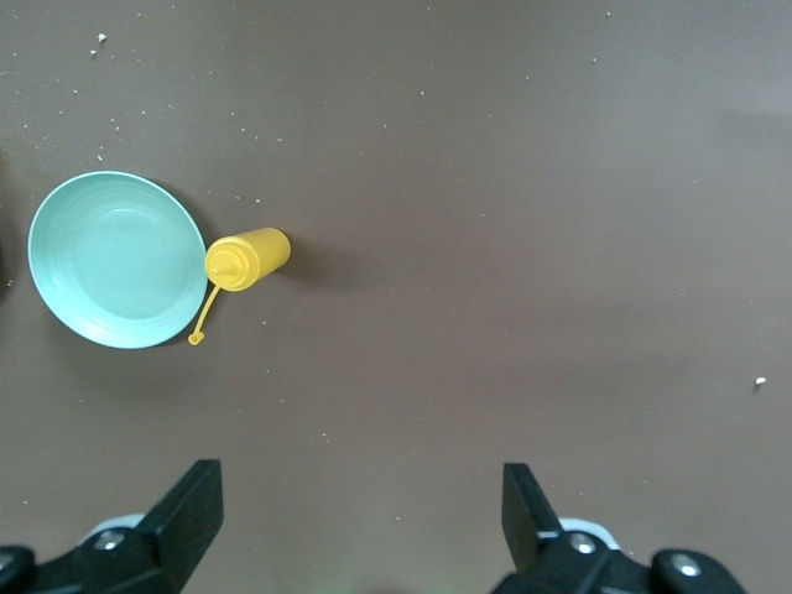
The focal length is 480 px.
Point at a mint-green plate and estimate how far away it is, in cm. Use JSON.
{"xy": [116, 250], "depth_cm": 54.1}
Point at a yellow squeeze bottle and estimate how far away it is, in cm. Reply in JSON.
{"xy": [243, 259], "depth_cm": 40.2}
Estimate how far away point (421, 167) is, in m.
0.527
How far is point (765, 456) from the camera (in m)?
0.606
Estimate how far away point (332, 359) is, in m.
0.574
